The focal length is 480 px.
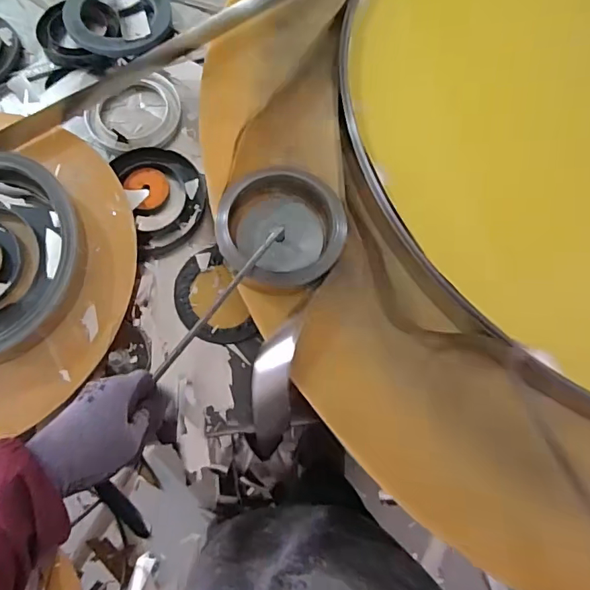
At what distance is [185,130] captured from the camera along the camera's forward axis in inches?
24.82

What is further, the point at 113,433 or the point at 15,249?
the point at 15,249

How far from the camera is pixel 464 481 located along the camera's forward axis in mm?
554

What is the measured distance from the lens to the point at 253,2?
0.58m

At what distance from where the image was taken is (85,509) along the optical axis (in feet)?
3.81

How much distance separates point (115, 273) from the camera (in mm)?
522

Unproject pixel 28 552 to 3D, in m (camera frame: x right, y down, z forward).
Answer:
(-0.179, 0.166, 0.329)

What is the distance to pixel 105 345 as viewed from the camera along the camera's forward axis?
0.50 meters

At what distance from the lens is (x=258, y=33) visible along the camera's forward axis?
583 millimetres

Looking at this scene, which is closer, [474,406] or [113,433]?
[113,433]

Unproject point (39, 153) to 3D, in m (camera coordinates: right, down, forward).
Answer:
(-0.312, -0.173, 0.523)

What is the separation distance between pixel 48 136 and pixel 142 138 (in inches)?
4.87

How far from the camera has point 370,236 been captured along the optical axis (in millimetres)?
566

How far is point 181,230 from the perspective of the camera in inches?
23.34

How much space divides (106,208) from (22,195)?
102 millimetres

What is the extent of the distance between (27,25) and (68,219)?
0.39m

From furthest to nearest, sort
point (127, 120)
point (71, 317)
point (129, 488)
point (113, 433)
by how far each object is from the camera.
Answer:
point (129, 488), point (127, 120), point (71, 317), point (113, 433)

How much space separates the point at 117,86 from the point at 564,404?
0.63 metres

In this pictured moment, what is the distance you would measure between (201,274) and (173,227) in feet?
0.24

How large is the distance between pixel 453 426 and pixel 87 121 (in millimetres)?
585

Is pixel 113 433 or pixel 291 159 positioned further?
pixel 291 159

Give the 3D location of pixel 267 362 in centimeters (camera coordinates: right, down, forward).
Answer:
(-3.4, 6.5, 52.3)

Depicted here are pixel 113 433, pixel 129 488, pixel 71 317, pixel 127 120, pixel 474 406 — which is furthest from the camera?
pixel 129 488
